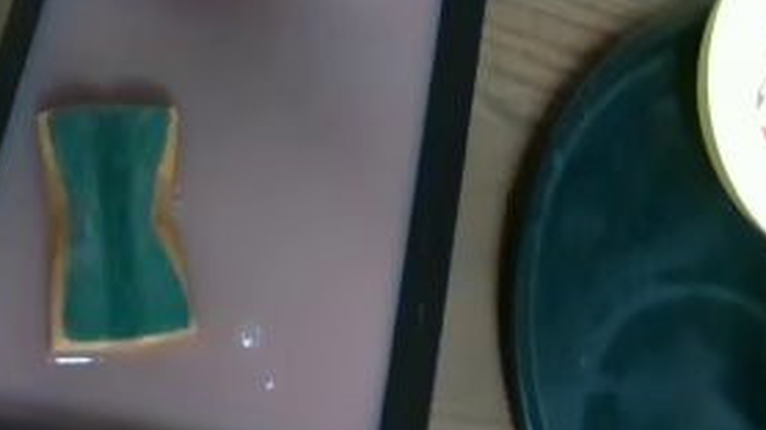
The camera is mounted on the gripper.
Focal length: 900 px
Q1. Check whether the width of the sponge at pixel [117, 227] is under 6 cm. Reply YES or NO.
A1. YES.

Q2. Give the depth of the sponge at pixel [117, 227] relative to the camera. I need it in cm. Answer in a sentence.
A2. From the viewpoint of this photo, the sponge at pixel [117, 227] is 33.1 cm away.

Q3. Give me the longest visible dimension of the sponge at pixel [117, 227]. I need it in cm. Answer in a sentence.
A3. The longest visible dimension of the sponge at pixel [117, 227] is 9.0 cm.

